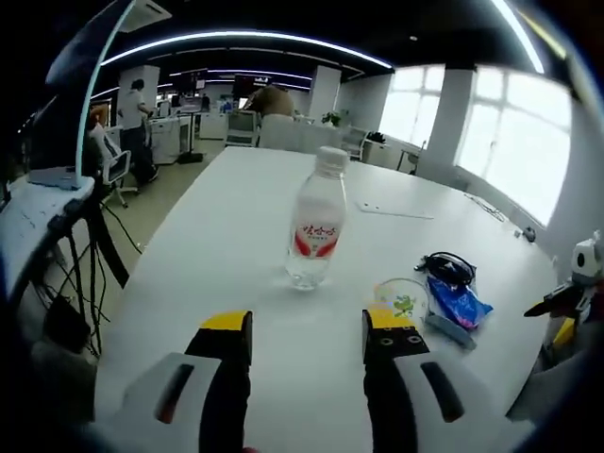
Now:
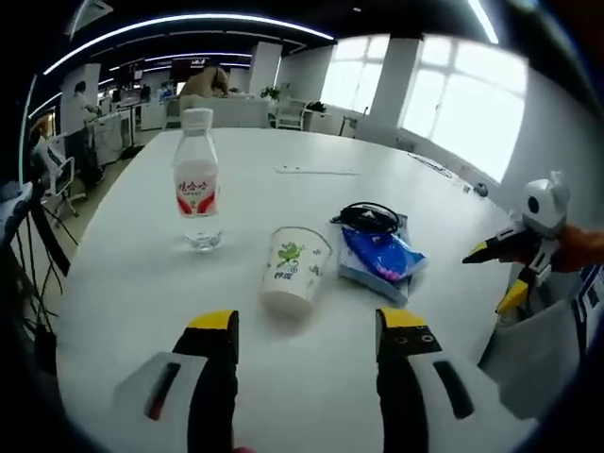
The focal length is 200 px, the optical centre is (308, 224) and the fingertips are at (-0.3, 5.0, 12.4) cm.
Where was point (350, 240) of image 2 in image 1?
[434, 288]
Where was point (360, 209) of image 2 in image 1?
[442, 260]
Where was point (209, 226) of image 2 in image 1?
[318, 268]
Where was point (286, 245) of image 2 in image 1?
[401, 298]
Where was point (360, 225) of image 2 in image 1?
[443, 275]
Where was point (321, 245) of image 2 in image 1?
[424, 297]
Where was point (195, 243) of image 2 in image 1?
[295, 280]
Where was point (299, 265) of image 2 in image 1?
[412, 316]
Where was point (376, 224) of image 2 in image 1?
[455, 275]
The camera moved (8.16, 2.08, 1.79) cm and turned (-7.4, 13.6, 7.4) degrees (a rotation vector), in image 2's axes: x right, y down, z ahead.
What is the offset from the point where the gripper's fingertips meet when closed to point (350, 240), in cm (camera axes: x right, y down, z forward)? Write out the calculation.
Same point in image 1: (434, 288)
Lens distortion: too large to triangulate
Depth by eye ≈ 29.5 cm
Right of the camera = (x − centre x) × depth / focal length = (350 − 308) × 29.5 / 200 = 6.2 cm
Down from the camera = (y − centre y) × depth / focal length = (240 − 224) × 29.5 / 200 = 2.4 cm
Offset = (right, down, depth) − fingertips = (6.2, 2.4, 29.5) − (-0.3, 5.0, 12.4) = (6.5, -2.6, 17.1) cm
Would closing now pinch that exact spot? no
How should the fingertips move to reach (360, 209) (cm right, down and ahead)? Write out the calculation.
Same point in image 1: (442, 260)
Lens distortion: too large to triangulate
Depth by eye ≈ 34.5 cm
Right of the camera = (x − centre x) × depth / focal length = (360 − 308) × 34.5 / 200 = 9.0 cm
Down from the camera = (y − centre y) × depth / focal length = (209 − 224) × 34.5 / 200 = -2.6 cm
Offset = (right, down, depth) − fingertips = (9.0, -2.6, 34.5) − (-0.3, 5.0, 12.4) = (9.3, -7.6, 22.1) cm
Would closing now pinch that exact spot? no
